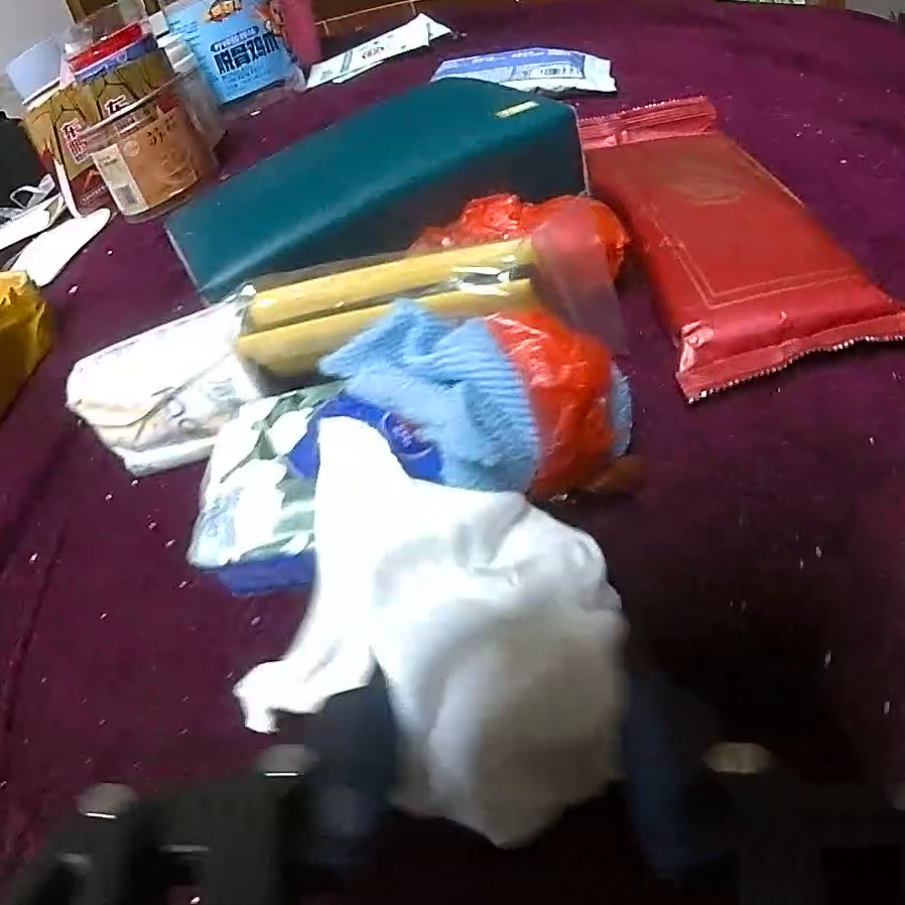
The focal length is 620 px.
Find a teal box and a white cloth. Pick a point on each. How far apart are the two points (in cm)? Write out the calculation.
Teal box: at (360, 187), depth: about 17.9 cm
White cloth: at (483, 607), depth: about 9.9 cm
Gap across the image: about 12.1 cm
Depth gap = 17.9 - 9.9 = 8.0 cm
Distance = sqrt(gap across the image^2 + depth gap^2) = sqrt(12.1^2 + 8.0^2) = 14.5 cm
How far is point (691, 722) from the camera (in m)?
0.086
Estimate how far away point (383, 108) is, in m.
0.220
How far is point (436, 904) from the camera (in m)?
0.102
